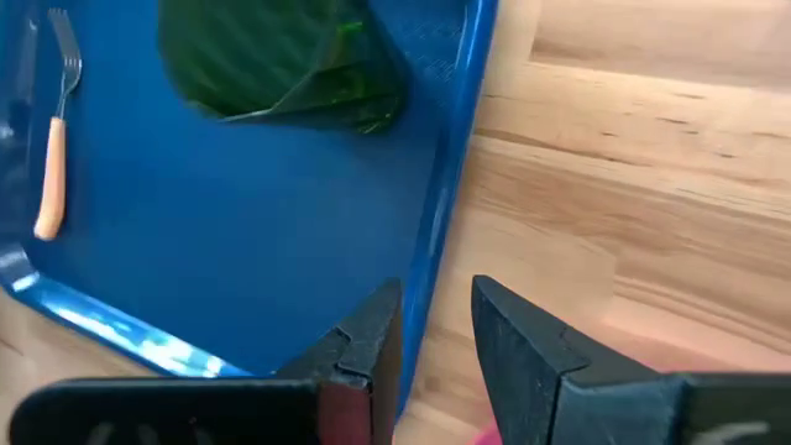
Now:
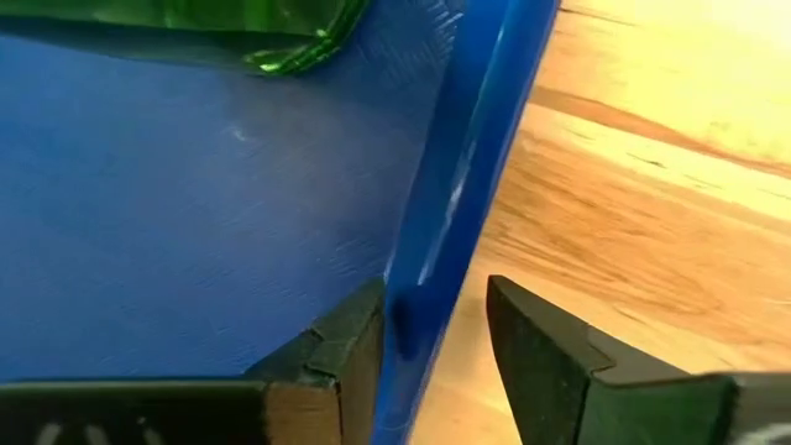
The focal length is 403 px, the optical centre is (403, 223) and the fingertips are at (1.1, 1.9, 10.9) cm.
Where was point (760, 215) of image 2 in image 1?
[584, 175]
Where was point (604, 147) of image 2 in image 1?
[513, 151]
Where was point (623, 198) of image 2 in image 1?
[526, 174]
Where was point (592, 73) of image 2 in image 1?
[501, 120]
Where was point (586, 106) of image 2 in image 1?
[501, 134]
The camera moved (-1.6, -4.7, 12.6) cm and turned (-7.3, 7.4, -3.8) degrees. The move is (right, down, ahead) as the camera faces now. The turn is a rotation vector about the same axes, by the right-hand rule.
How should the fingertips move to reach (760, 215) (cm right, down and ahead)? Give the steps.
Same point in image 1: (584, 175)
Lens distortion: small
Corrected for the turn = (584, 175) rotated by (7.3, -7.4, 3.8) degrees = (532, 136)
Parallax in x = 532 - 760 = -228 px
Pixels from centre = 532 - 403 = 129 px
Depth = (focal length · move right - pixels from centre · move ahead) / parallax = (403 · (-1.6) - 129 · 12.6) / (-228) = (-644.8 - 1625.4) / (-228) = -2270.2 / (-228) = 10.0 cm
Right of the camera = (x - centre x) · depth / focal length = (760 - 403) · 10.0 / 403 = 8.9 cm
Down from the camera = (y - centre y) · depth / focal length = (215 - 223) · 10.0 / 403 = -0.2 cm
From the fingertips = (right, down, depth) - fingertips = (8.9, -0.2, 10.0) - (1.1, 1.9, 10.9) = (7.8, -2.1, -0.9) cm
Between the fingers? no
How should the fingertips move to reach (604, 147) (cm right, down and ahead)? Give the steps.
Same point in image 1: (513, 151)
Lens distortion: small
Corrected for the turn = (513, 151) rotated by (7.3, -7.4, 3.8) degrees = (467, 105)
Parallax in x = 467 - 604 = -137 px
Pixels from centre = 467 - 403 = 64 px
Depth = (focal length · move right - pixels from centre · move ahead) / parallax = (403 · (-1.6) - 64 · 12.6) / (-137) = (-644.8 - 806.4) / (-137) = -1451.2 / (-137) = 10.6 cm
Right of the camera = (x - centre x) · depth / focal length = (604 - 403) · 10.6 / 403 = 5.3 cm
Down from the camera = (y - centre y) · depth / focal length = (147 - 223) · 10.6 / 403 = -2.0 cm
From the fingertips = (right, down, depth) - fingertips = (5.3, -2.0, 10.6) - (1.1, 1.9, 10.9) = (4.2, -3.9, -0.3) cm
Between the fingers? no
